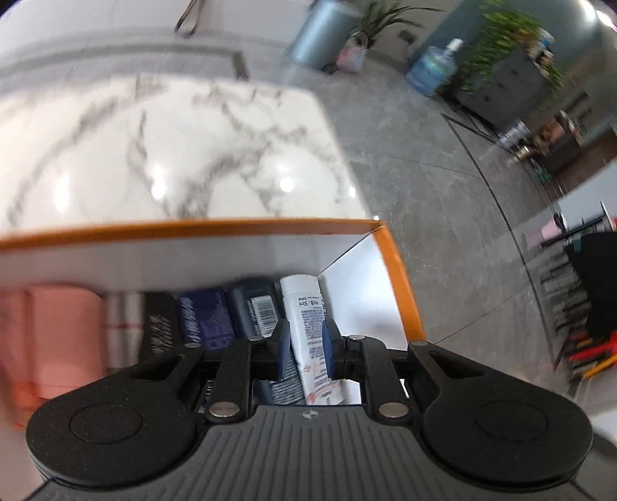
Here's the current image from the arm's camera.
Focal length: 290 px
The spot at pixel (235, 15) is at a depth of 106 cm.
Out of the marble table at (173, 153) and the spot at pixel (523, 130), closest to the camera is the marble table at (173, 153).
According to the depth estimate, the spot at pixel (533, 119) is 238 cm from the camera.
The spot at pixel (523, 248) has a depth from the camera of 165 cm.
